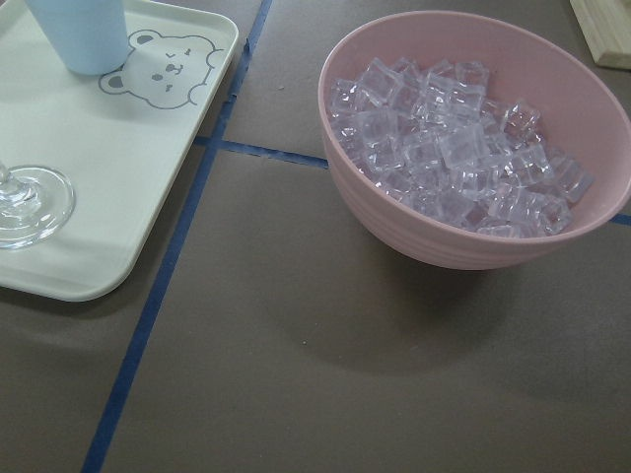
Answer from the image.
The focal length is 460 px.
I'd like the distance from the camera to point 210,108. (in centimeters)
39.5
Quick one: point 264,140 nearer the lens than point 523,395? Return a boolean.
false
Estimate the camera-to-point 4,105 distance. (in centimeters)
37.1
